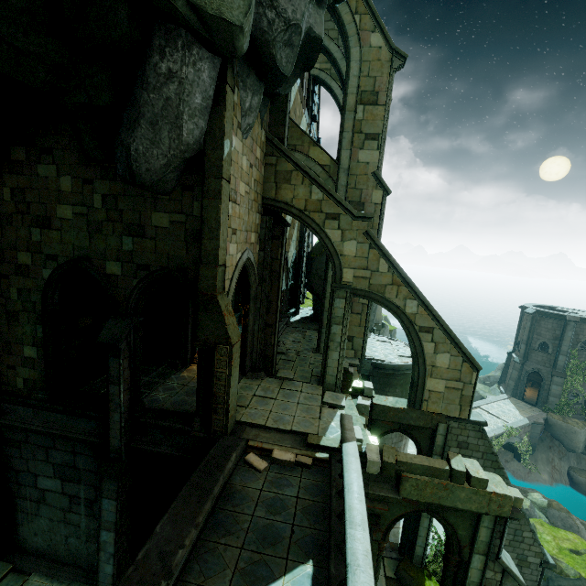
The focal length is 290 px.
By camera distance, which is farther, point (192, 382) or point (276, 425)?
point (192, 382)

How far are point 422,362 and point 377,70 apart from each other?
14.1m

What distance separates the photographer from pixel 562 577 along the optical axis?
1633cm

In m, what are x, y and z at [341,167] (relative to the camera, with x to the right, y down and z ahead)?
(2.52, -6.59, 15.34)

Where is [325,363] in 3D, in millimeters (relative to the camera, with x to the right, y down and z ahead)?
(1403, 3024, 12648)

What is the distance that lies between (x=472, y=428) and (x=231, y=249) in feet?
39.7

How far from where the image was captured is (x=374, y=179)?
15.2m

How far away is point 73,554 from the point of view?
36.7 ft

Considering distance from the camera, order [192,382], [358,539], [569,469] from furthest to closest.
[569,469] > [192,382] > [358,539]

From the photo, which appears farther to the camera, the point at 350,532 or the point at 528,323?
the point at 528,323

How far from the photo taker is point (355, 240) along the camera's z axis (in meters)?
11.8

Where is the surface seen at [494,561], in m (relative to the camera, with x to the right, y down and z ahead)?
(6.03, 8.03, 8.76)

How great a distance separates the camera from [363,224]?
11.6m

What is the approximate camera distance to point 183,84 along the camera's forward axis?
7.11 metres

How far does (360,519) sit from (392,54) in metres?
18.4

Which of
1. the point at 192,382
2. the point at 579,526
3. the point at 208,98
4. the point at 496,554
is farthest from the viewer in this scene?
the point at 579,526

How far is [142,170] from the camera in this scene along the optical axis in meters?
7.73

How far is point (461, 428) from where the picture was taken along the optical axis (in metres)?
12.3

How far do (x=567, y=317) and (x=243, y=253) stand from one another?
109 feet

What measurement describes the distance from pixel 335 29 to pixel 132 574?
2550 centimetres

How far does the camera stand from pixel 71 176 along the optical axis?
8938mm

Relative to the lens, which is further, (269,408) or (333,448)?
(269,408)

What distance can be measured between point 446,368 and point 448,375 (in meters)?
0.32
